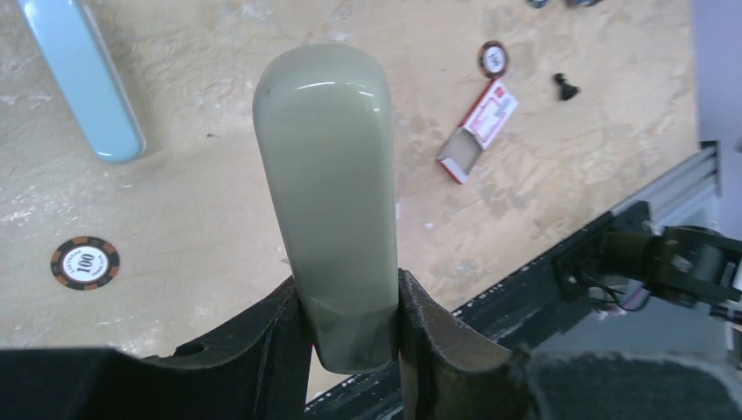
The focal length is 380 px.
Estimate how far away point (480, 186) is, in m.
0.422
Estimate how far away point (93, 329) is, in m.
0.280
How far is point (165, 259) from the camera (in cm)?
29.5
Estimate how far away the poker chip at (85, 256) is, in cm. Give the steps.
True size ~ 4.0 cm
Opposite edges: (85, 236), (85, 290)
Size in the image = 290 - 236 = 54 px
Distance from the camera = focal length * true size / size in the image = 380 * 4.0 / 54 = 28.1 cm
